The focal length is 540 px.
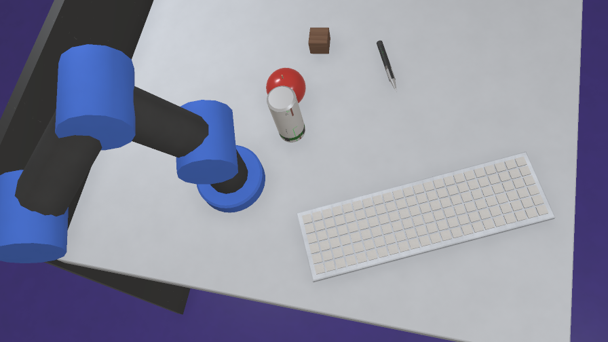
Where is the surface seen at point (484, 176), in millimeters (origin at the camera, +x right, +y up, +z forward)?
(325, -9, 977)

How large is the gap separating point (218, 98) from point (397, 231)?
0.46 metres

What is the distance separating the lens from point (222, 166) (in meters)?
0.86

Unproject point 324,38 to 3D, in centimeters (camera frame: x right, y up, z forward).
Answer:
(4.2, 27.1, 110.6)

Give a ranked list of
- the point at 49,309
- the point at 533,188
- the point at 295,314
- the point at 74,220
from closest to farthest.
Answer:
1. the point at 533,188
2. the point at 74,220
3. the point at 295,314
4. the point at 49,309

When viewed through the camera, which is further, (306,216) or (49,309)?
(49,309)

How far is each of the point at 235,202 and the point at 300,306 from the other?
221mm

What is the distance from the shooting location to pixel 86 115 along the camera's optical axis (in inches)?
26.31

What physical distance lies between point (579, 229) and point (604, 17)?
792mm

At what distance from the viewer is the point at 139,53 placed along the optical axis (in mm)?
1204

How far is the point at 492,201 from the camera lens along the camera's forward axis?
0.95 meters

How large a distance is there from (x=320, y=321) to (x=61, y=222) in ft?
3.40

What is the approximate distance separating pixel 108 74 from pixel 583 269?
146.0 centimetres

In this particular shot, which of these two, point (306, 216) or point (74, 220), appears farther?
point (74, 220)

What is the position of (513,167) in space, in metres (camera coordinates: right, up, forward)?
(0.376, 0.005, 0.973)

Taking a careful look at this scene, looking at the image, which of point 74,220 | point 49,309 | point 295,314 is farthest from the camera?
point 49,309

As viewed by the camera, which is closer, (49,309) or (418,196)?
(418,196)

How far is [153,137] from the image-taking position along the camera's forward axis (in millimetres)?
778

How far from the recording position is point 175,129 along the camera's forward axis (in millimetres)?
795

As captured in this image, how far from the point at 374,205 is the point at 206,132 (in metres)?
0.34

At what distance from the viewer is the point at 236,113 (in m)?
1.11

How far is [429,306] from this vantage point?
919 mm

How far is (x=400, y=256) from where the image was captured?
943 millimetres
